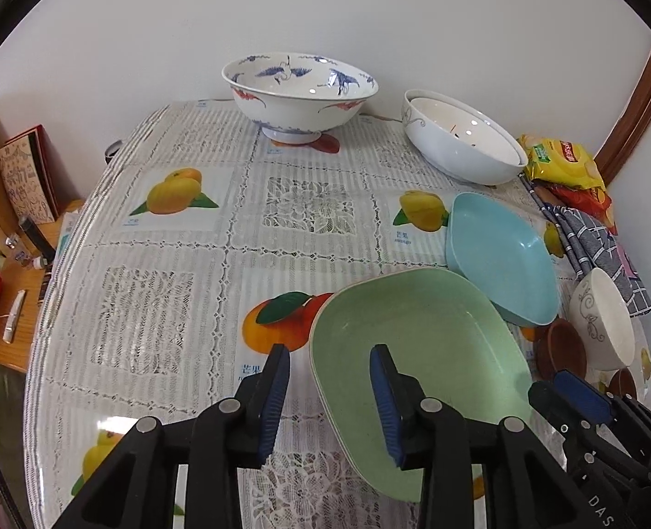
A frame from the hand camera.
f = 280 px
Depth reading at the green square plate @ x=417, y=342?
A: 325mm
B: 181mm
-> B
Which one is more distant from the lens: the blue square plate @ x=501, y=260 or the fruit-print tablecloth @ x=159, y=282?
A: the blue square plate
B: the fruit-print tablecloth
-> A
Work out whether point x=365, y=450 or point x=191, y=99 is the more distant one.
A: point x=191, y=99
B: point x=365, y=450
-> A
What's the depth of point x=248, y=210 in this frame?
A: 237mm
B: 357mm
-> A
